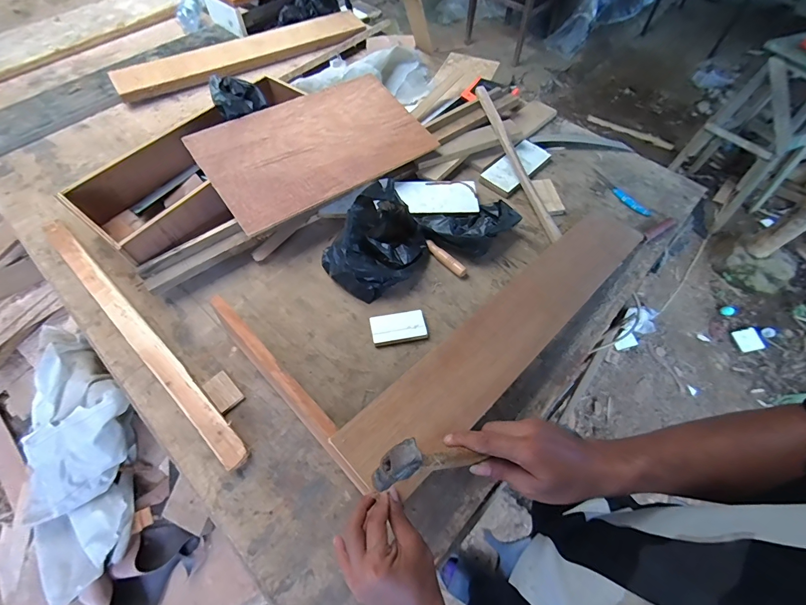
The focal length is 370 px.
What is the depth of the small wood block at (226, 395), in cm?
63.5
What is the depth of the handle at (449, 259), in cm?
78.3
